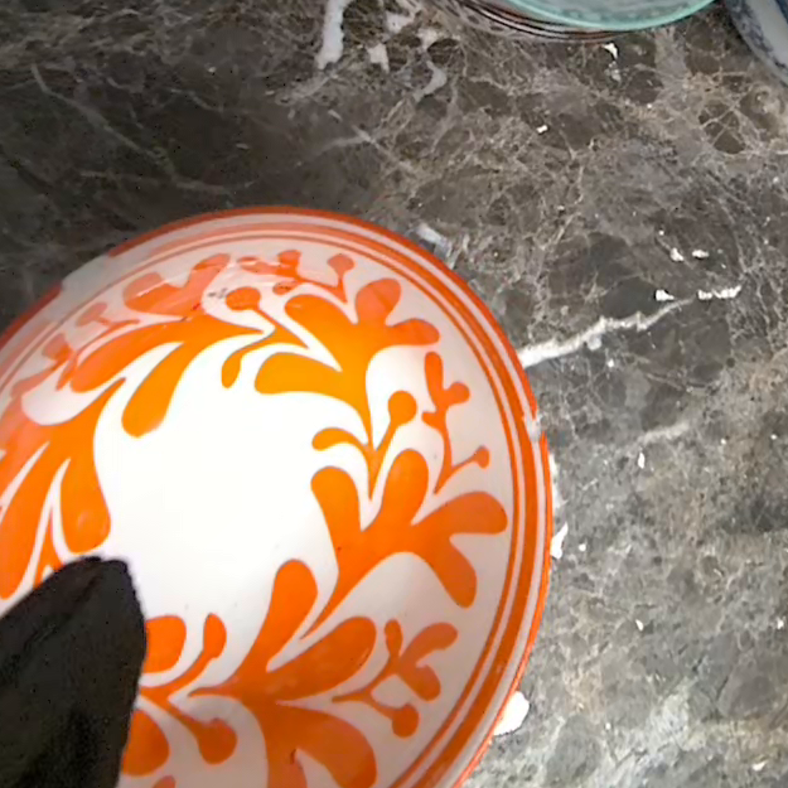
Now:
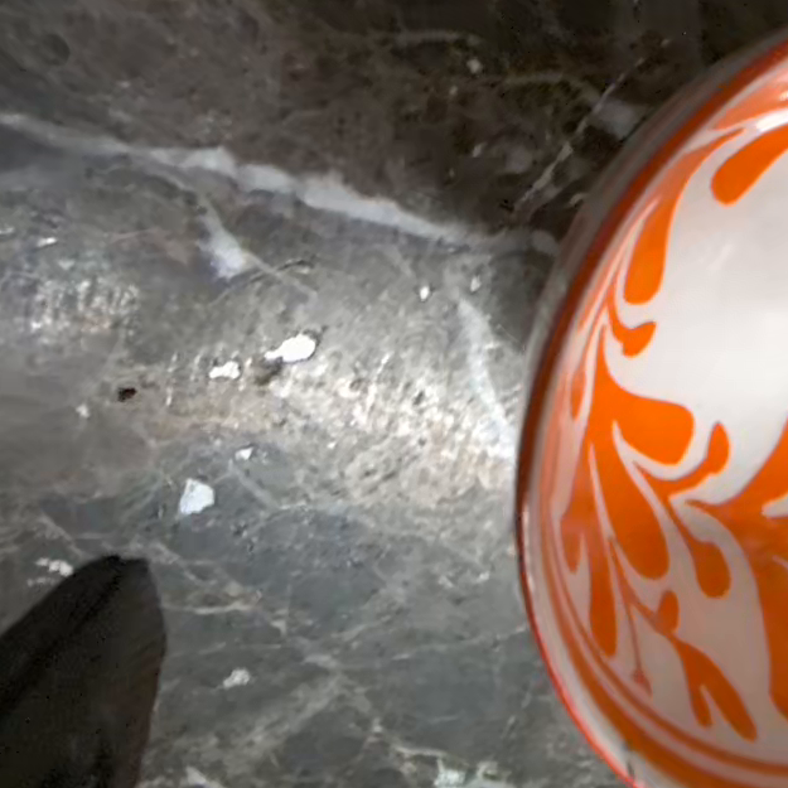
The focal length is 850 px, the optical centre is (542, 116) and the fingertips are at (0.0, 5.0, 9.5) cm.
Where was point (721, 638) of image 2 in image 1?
out of view
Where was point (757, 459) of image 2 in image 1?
[253, 628]
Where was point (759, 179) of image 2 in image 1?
[169, 406]
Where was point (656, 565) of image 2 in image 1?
[152, 760]
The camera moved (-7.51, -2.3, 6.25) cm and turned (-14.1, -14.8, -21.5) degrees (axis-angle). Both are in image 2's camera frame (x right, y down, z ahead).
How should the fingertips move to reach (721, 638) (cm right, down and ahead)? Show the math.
Same point in image 1: out of view, so can't triangulate
Depth ~ 13.3 cm
Right of the camera ~ 2.8 cm
Down from the camera ~ 7.7 cm
Offset = (right, down, depth) - fingertips = (2.8, 7.7, 13.3) - (0.0, 5.0, 9.5) = (2.8, 2.7, 3.8) cm
Between the fingers? no
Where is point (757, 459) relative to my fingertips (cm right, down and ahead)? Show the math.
Same point in image 1: (253, 628)
Lens distortion: small
Without the rotation = (253, 628) rotated by (14.1, 14.8, 21.5) degrees = (390, 277)
Parallax in x = 390 - 757 = -367 px
Pixels from centre = 390 - 542 = -152 px
Depth = (focal length * move right - pixels from centre * move ahead) / parallax = (850 * (-7.51) - (-152) * 6.25) / (-367) = (-6383.5 - (-950)) / (-367) = -5433.5 / (-367) = 14.8 cm
Right of the camera ~ 3.7 cm
Down from the camera ~ 5.6 cm
Offset = (right, down, depth) - fingertips = (3.7, 5.6, 14.8) - (0.0, 5.0, 9.5) = (3.7, 0.6, 5.3) cm
Between the fingers? no
